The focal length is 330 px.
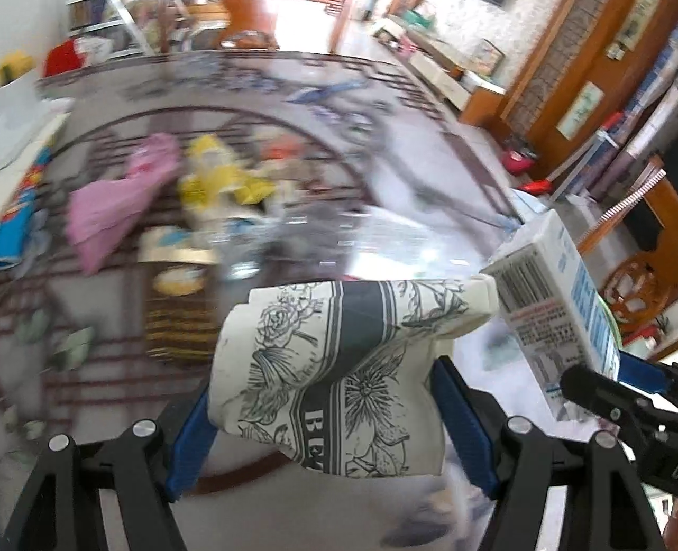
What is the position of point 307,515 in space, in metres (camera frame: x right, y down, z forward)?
(-0.020, 0.156, 0.168)

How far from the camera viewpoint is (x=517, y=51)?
191.8 cm

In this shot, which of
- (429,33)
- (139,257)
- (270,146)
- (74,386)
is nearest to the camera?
(74,386)

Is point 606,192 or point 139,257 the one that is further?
point 606,192

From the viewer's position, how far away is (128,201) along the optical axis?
22.0cm

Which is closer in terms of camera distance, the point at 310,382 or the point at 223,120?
the point at 310,382

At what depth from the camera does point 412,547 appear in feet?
0.546

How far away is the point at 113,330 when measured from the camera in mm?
197

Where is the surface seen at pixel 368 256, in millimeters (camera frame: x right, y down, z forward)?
(21, -14, 231)

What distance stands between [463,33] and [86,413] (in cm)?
363.6

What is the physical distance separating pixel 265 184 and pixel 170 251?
8.3 cm

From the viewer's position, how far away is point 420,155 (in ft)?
1.362

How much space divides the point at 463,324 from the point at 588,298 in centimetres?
10.1

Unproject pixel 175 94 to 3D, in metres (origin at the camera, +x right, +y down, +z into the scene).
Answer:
(-0.230, -0.257, 0.368)

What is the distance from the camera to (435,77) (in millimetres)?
2426

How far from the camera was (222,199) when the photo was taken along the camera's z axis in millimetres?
202

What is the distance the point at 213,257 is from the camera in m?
0.205

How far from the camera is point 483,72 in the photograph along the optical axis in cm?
224.3

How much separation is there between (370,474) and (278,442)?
3.3 centimetres

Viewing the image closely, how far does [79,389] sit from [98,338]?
4.2cm

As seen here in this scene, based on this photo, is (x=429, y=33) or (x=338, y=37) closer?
(x=338, y=37)

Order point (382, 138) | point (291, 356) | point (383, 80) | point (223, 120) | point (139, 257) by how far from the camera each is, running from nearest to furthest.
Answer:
point (291, 356)
point (139, 257)
point (223, 120)
point (382, 138)
point (383, 80)

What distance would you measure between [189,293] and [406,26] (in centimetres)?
372.8
